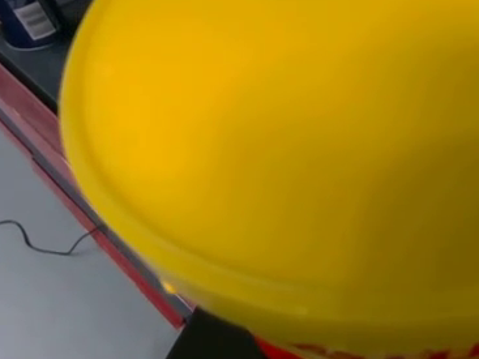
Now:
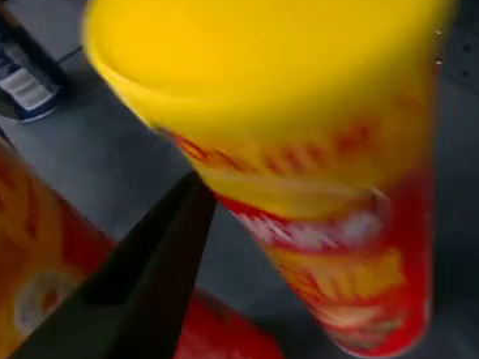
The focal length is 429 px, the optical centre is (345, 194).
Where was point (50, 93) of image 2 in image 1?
[54, 28]
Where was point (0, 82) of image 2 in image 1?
[16, 11]
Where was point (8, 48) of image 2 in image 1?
out of view
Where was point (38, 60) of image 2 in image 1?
out of view
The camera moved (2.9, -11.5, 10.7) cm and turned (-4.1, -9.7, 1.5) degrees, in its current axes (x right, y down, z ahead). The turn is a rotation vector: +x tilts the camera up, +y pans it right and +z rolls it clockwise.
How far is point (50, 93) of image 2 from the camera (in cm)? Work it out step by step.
In image 1: (54, 28)
Lens distortion: small
With the camera's turn undone = (54, 28) rotated by (4.1, 9.7, -1.5) degrees = (139, 16)
Parallax in x = 139 − 50 = 89 px
Pixels from centre = 139 − 345 = -206 px
Depth = (focal length × move right − pixels from centre × move ahead) / parallax = (429 × 2.9 − (-206) × 10.7) / 89 = (1244.1 − (-2204.2)) / 89 = 3448.3 / 89 = 38.7 cm
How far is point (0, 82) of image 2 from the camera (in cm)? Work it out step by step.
In image 1: (16, 11)
Lens distortion: small
With the camera's turn undone = (16, 11) rotated by (4.1, 9.7, -1.5) degrees = (107, 3)
Parallax in x = 107 − 0 = 107 px
Pixels from centre = 107 − 345 = -238 px
Depth = (focal length × move right − pixels from centre × move ahead) / parallax = (429 × 2.9 − (-238) × 10.7) / 107 = (1244.1 − (-2546.6)) / 107 = 3790.7 / 107 = 35.4 cm
